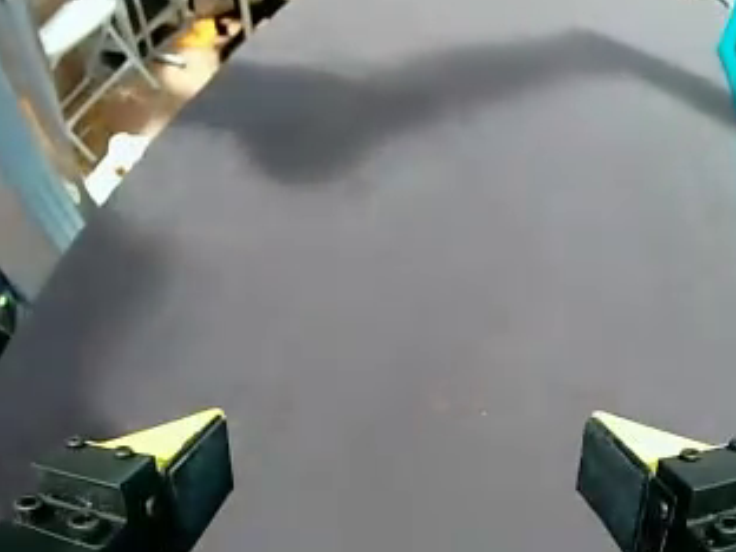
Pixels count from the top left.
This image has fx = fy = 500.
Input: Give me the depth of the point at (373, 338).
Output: Approx. 13.8 in
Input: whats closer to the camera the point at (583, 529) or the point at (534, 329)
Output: The point at (583, 529)
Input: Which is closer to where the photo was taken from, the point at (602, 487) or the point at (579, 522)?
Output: The point at (602, 487)
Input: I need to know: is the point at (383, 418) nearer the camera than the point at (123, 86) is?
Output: Yes
